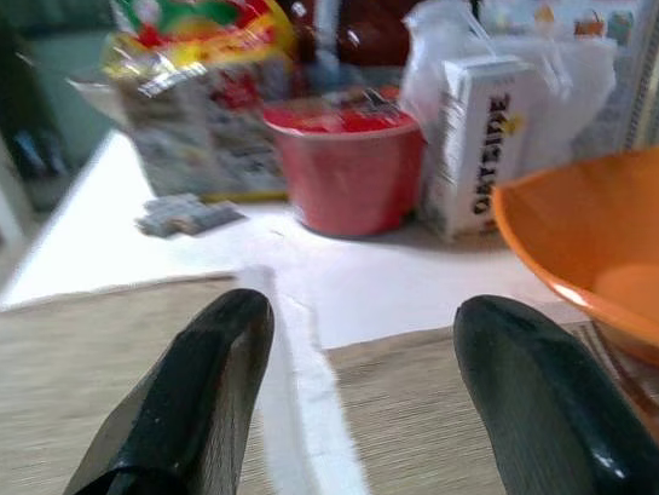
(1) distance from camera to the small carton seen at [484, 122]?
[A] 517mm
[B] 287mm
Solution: B
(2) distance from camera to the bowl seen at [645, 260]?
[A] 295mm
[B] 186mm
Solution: A
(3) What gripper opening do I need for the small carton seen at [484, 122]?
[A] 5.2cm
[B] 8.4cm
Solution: A
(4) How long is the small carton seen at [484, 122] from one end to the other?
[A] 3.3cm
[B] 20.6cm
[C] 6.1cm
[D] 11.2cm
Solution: D
